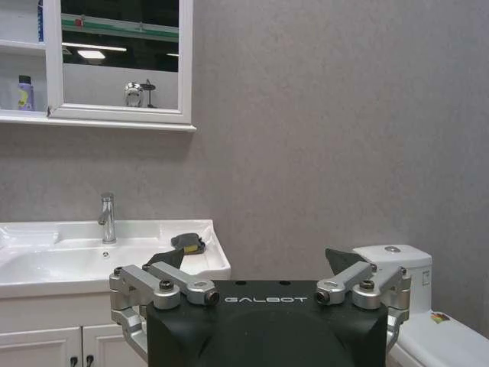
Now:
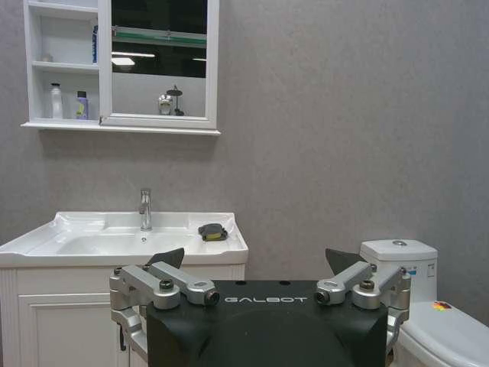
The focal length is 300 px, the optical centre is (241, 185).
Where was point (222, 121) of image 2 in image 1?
[198, 116]
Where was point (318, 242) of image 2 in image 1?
[306, 251]
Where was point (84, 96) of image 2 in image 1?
[28, 82]
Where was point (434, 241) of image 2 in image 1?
[427, 247]
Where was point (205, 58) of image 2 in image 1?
[177, 41]
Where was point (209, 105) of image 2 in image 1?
[183, 96]
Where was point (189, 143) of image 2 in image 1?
[159, 140]
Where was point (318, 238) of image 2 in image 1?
[305, 246]
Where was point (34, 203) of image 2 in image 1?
out of view
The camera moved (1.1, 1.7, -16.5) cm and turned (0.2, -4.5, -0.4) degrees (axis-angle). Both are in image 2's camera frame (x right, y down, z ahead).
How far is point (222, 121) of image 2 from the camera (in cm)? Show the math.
Match in image 1: (198, 116)
Lens distortion: small
With the camera's turn undone = (198, 116) rotated by (-0.2, 4.5, 0.4) degrees = (222, 117)
Disparity in y = 117 - 121 = -4 px, too small to triangulate
Estimated depth ≈ 133.0 cm
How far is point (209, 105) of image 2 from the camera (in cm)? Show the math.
Match in image 1: (183, 96)
Lens distortion: small
With the camera's turn undone = (183, 96) rotated by (-0.2, 4.5, 0.4) degrees = (208, 98)
Disparity in y = 98 - 105 = -7 px, too small to triangulate
Estimated depth ≈ 121.5 cm
